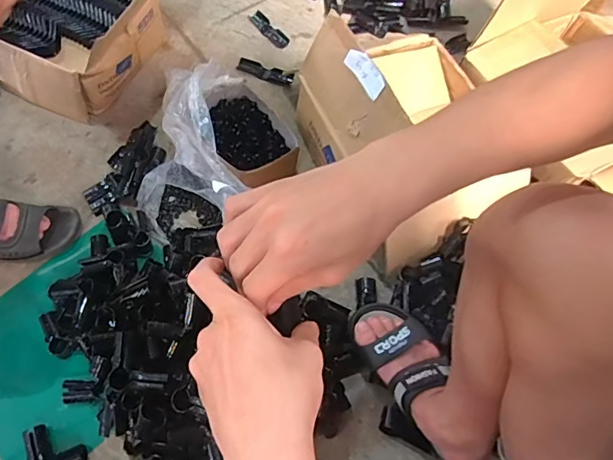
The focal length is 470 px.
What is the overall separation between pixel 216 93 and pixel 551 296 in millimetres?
693

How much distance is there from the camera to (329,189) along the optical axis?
32.6 centimetres

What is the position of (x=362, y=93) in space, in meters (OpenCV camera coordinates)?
(0.081, -0.214, 0.765)

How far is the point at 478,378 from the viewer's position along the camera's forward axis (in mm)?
556

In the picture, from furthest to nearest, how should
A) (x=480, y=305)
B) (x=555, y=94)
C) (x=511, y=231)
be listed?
(x=480, y=305), (x=511, y=231), (x=555, y=94)

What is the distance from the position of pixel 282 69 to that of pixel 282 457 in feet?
3.053

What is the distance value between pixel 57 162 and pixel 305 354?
0.799 metres

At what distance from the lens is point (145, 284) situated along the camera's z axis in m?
0.655

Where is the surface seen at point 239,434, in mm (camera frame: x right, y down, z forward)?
(-41, 120, 273)

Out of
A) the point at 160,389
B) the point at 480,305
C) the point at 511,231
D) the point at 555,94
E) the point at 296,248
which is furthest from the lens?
the point at 160,389

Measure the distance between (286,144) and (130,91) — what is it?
0.371 m

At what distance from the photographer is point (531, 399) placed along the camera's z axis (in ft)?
1.575

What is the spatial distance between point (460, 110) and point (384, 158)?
2.69 inches

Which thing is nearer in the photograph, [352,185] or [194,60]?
[352,185]

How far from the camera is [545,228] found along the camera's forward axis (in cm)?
41.8

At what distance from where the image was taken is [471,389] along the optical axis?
1.892 feet

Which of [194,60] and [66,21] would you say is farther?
[194,60]

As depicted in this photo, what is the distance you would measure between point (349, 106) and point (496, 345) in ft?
1.439

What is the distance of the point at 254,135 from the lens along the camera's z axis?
3.014 ft

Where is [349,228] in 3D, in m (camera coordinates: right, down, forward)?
(0.025, -0.001, 0.319)

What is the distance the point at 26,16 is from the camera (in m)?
0.898

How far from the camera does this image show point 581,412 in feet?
1.497

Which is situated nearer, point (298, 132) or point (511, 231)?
point (511, 231)
